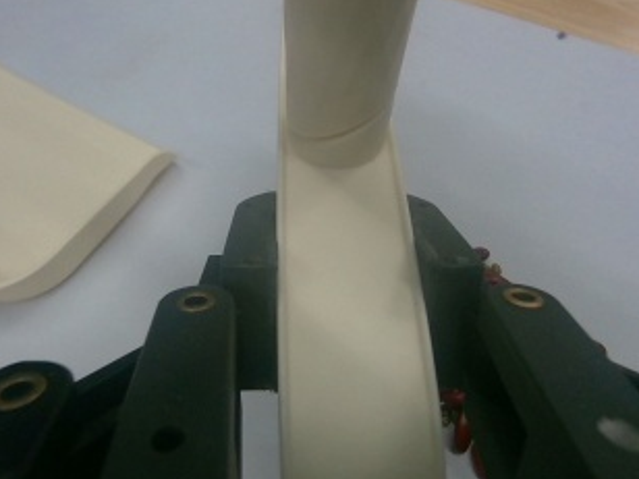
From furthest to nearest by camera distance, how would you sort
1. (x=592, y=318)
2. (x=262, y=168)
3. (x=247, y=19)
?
(x=247, y=19)
(x=262, y=168)
(x=592, y=318)

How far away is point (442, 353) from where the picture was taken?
0.272 ft

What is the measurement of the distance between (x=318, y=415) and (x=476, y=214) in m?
0.15

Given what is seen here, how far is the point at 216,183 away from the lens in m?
0.21

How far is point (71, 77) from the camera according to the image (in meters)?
0.26

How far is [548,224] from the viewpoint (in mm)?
193

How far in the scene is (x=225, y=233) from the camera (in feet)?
0.65

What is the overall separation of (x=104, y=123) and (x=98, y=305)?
10.4 cm

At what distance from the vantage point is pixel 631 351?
0.17m

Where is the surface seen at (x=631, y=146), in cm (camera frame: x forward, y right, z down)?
(21.2, 14.4, -4.3)

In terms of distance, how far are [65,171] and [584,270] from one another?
0.24 meters

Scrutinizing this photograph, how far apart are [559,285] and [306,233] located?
13.5cm

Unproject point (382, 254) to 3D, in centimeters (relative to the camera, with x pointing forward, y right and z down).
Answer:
(8.6, 1.2, 0.3)

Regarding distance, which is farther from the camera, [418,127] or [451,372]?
[418,127]

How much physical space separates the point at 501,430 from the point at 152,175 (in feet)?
0.60

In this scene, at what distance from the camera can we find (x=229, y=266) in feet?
0.26

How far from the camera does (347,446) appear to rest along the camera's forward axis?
6.7cm

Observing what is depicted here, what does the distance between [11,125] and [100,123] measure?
0.05m

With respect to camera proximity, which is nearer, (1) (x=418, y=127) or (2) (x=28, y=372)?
(2) (x=28, y=372)

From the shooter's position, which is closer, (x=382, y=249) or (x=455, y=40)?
(x=382, y=249)

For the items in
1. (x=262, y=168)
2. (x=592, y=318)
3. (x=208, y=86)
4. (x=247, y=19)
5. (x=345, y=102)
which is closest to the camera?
(x=345, y=102)

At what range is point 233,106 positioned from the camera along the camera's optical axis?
0.779ft

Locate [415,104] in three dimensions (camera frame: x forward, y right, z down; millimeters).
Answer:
(232, 49, -69)
